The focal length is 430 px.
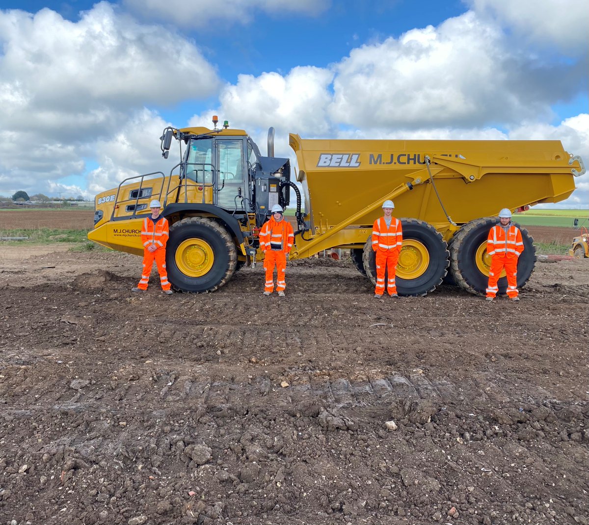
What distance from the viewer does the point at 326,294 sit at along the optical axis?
24.6 ft

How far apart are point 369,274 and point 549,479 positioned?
488cm

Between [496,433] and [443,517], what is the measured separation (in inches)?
40.9

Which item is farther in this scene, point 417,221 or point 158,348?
point 417,221

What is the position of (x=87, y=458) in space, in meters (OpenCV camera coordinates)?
(-1.32, 1.25, 2.71)

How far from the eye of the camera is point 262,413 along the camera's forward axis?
10.8 ft

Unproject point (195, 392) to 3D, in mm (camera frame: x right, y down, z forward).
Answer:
(-851, 1114, 3660)

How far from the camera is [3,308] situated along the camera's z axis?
6.22 metres

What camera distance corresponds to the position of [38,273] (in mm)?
9852

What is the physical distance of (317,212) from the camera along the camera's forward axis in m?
7.70

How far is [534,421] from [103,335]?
456cm

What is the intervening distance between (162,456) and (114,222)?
18.8 feet

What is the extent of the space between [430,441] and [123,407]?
92.0 inches

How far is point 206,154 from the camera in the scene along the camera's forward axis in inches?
294

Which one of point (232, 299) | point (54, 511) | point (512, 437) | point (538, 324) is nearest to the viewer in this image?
point (54, 511)

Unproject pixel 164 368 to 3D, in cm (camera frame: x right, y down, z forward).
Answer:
(-126, 103, 414)

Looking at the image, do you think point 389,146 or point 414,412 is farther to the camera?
point 389,146

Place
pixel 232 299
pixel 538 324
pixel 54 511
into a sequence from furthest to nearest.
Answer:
pixel 232 299 → pixel 538 324 → pixel 54 511

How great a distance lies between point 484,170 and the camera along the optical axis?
7285 millimetres

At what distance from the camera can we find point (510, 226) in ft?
22.9

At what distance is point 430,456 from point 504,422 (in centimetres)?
80

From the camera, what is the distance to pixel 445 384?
384 centimetres
